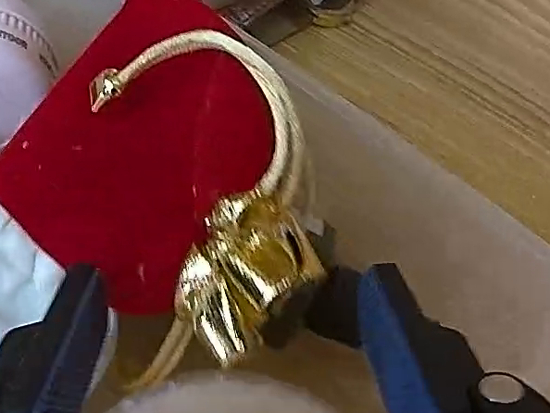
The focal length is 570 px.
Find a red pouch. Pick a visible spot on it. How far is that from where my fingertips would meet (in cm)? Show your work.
Where the fingertips would meet: pixel (233, 295), depth ~ 12.9 cm
Red pouch: pixel (118, 188), depth ~ 13.6 cm
Forward = object depth - fingertip depth = 13.6 - 12.9 = 0.7 cm
Right of the fingertips ~ -2.8 cm
Down from the fingertips ~ -2.4 cm
Total distance = sqrt(forward**2 + right**2 + down**2) = sqrt(0.7**2 + (-2.8)**2 + (-2.4)**2) = 3.8 cm
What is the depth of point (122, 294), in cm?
12.8
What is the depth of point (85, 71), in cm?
14.7
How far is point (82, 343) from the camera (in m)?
0.10
